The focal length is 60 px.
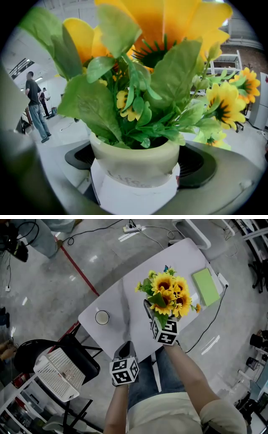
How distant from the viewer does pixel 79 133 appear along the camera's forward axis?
1167mm

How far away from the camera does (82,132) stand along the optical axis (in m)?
1.22

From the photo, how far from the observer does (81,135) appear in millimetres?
1093

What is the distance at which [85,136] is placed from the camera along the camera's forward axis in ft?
3.53
